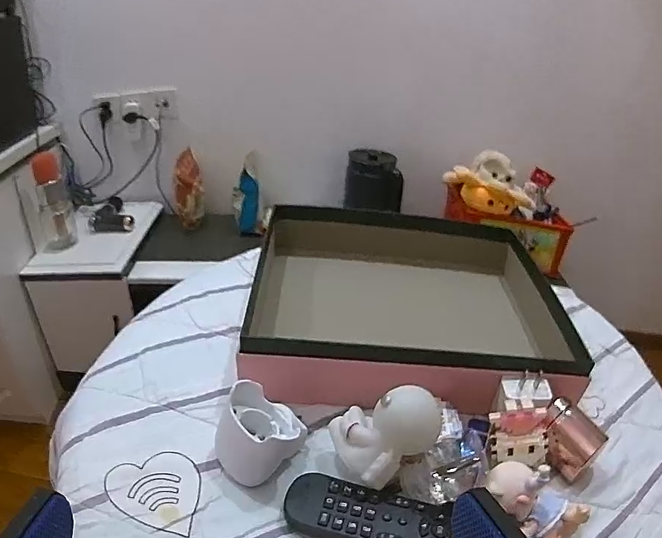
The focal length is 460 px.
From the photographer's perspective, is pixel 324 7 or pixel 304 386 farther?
pixel 324 7

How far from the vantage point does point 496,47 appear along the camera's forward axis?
1.12m

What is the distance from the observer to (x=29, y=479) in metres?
0.91

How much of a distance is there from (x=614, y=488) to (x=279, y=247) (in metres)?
0.41

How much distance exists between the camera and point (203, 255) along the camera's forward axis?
43.85 inches

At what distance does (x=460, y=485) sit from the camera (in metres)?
0.26

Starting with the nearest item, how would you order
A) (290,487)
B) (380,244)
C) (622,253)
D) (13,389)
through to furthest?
1. (290,487)
2. (380,244)
3. (13,389)
4. (622,253)

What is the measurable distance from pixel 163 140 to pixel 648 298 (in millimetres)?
1852

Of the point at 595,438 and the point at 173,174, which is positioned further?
the point at 173,174

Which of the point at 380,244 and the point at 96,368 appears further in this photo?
the point at 380,244

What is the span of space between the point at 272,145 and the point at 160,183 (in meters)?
0.35

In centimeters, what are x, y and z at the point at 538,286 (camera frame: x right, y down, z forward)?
(21.0, 0.9, 43.1)

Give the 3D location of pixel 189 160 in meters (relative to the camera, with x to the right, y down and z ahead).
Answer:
(-0.370, -0.303, 1.179)

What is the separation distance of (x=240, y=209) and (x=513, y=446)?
1.01 meters

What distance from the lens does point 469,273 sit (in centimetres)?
52.2

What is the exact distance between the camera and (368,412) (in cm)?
33.1

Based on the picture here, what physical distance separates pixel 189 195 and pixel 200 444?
999mm

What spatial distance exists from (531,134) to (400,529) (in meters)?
1.29

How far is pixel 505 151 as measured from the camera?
1.28 metres

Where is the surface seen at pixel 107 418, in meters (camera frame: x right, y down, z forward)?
(-0.164, 0.107, 0.294)

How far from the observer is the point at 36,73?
105.9 centimetres

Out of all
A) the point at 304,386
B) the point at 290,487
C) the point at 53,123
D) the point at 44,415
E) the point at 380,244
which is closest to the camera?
the point at 290,487

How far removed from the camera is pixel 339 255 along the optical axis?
0.52 metres
